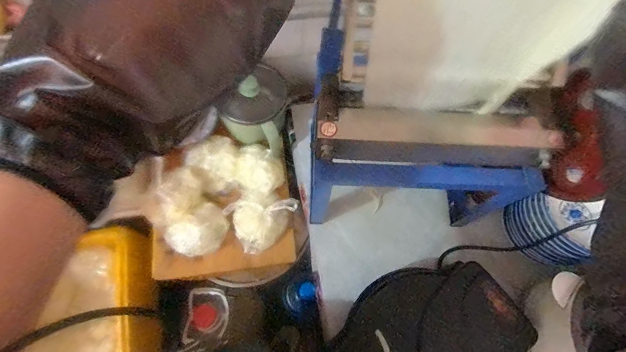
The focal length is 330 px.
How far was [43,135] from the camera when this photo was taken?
0.210 m

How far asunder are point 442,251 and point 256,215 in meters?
0.431

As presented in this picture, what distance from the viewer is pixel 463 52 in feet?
1.424

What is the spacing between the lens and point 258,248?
0.773m

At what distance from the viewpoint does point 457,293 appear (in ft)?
2.011

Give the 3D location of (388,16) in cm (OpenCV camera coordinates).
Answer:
(9.1, -19.3, 39.8)

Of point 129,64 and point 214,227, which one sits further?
point 214,227

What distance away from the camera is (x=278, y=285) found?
3.627 feet

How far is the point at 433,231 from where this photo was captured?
0.766 m

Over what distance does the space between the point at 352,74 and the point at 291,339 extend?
0.886 meters

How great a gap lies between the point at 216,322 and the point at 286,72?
756 millimetres

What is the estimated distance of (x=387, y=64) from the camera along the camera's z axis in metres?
0.452

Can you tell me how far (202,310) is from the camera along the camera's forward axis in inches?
38.78

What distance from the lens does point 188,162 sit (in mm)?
821

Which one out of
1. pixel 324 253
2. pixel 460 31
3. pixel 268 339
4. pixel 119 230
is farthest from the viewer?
pixel 268 339

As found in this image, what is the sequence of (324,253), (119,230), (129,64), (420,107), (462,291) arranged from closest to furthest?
(129,64), (420,107), (462,291), (324,253), (119,230)

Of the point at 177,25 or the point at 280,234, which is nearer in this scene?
the point at 177,25

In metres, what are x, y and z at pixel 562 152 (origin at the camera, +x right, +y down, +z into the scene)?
(0.359, -0.033, 0.474)

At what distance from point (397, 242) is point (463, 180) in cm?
25.9

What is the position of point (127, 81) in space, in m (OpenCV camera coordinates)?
(-0.137, -0.070, 0.245)

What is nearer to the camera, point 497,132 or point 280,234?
point 497,132

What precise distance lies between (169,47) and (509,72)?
0.413 metres

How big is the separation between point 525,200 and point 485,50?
15.46 inches
